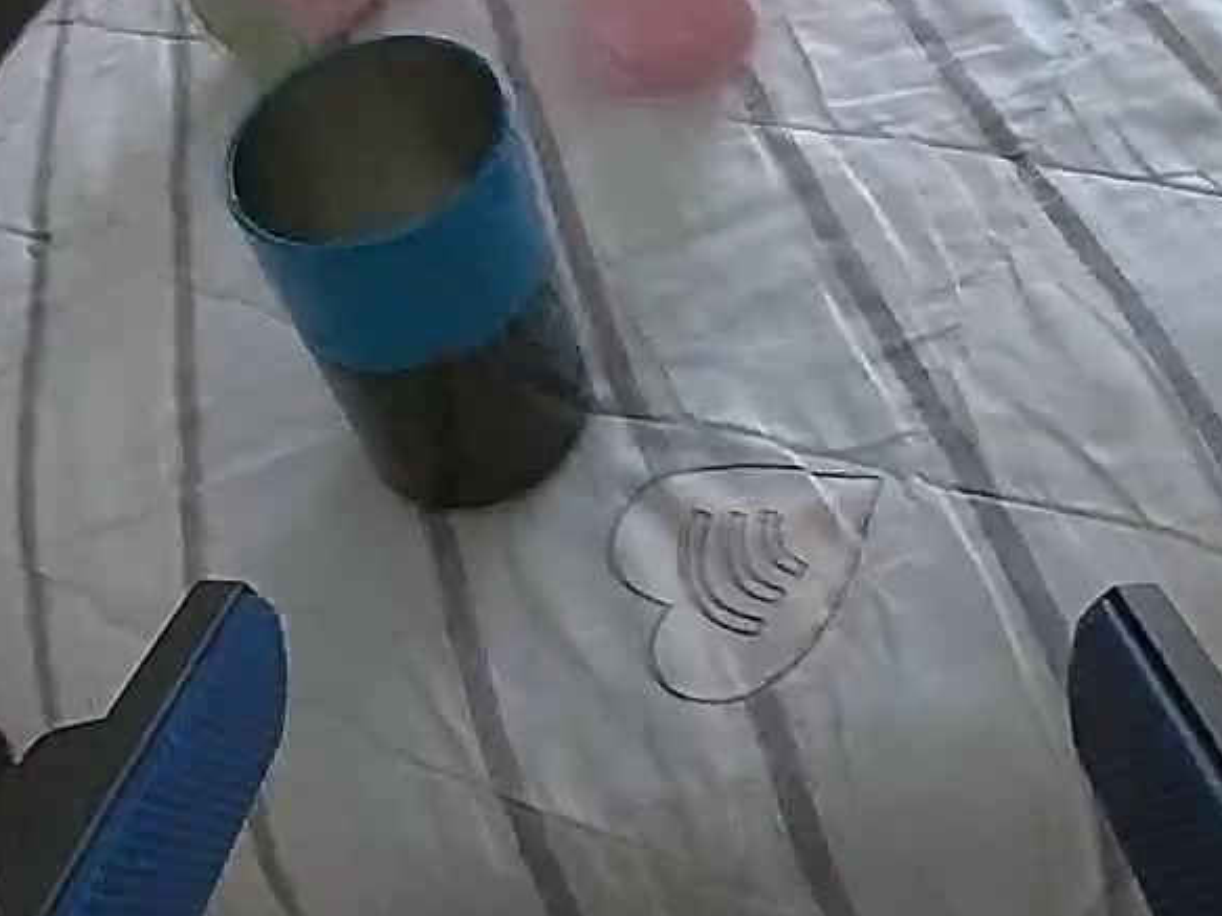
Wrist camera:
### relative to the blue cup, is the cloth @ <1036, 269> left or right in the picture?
right

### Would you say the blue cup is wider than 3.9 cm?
yes

